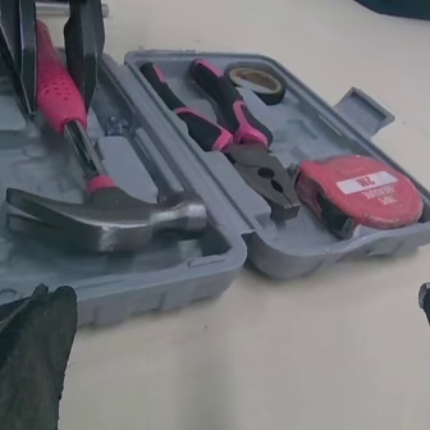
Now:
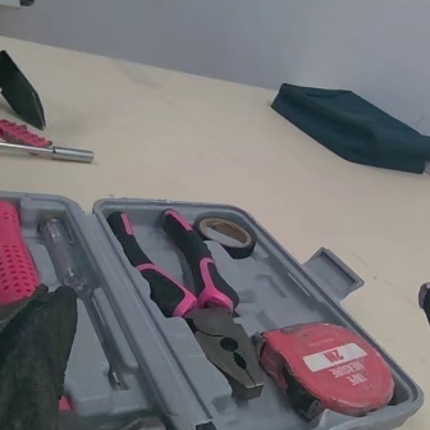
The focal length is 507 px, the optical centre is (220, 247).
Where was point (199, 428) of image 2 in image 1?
[243, 236]
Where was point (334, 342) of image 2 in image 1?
[366, 170]
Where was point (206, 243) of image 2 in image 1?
[238, 89]
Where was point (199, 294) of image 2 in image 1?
[234, 132]
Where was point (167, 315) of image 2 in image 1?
[206, 149]
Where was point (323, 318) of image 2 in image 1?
[354, 152]
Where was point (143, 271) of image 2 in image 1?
[180, 114]
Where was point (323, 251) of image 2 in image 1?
[354, 91]
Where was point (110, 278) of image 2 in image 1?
[150, 118]
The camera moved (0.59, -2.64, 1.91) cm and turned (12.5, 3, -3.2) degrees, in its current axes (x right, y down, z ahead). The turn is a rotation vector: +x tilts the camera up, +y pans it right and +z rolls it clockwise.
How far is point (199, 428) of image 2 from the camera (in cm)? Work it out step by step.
Match in image 1: (243, 236)
Lens distortion: small
With the camera's turn undone = (243, 236) rotated by (-12.5, -3, 3.2) degrees = (214, 348)
Shift in y = 348 - 428 = -80 px
Pixels from centre = 348 - 247 = 101 px
Depth = (focal length * move down - pixels from centre * move ahead) / shift = (507 * (-2.64) - 101 * 1.91) / (-80) = (-1338.48 - 192.91) / (-80) = -1531.39 / (-80) = 19.1 cm
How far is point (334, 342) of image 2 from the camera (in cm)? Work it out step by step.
Match in image 1: (366, 170)
Lens distortion: small
With the camera's turn undone = (366, 170) rotated by (-12.5, -3, 3.2) degrees = (338, 289)
Shift in y = 289 - 342 = -53 px
Pixels from centre = 289 - 247 = 42 px
Depth = (focal length * move down - pixels from centre * move ahead) / shift = (507 * (-2.64) - 42 * 1.91) / (-53) = (-1338.48 - 80.22) / (-53) = -1418.7 / (-53) = 26.8 cm
